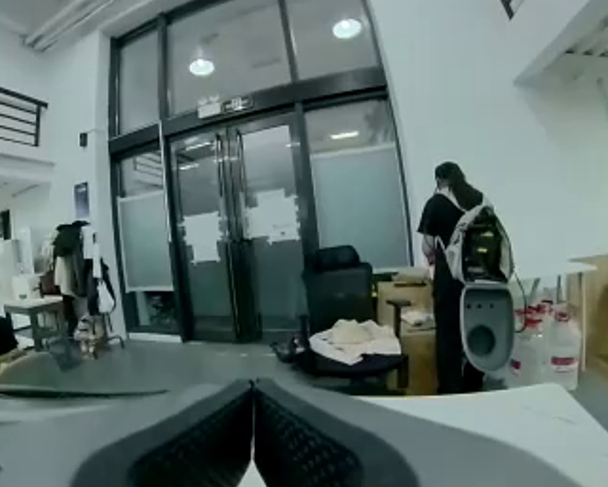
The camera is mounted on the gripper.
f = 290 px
The point at <185, 299> to the backpack seen at <462, 265>, how far (metres)?

2.78

depth from camera for the point at <489, 101>
(in metres)

2.25

Which of the two, the point at <350, 18> or the backpack seen at <462, 265>, is further from the camera?

point at <350, 18>

What's the depth of the point at <308, 292> in this frame (metres)?

2.08

closer to camera: the point at <103, 307> or the point at <525, 284>?

point at <525, 284>

Tell me the distance between the camera and the point at <185, 299>. (in metres)

3.08

What is the distance between the camera and the point at <35, 153> (metres)?

2.88

Distance, the point at <525, 284> to the point at <308, 292> (metres)?

1.66

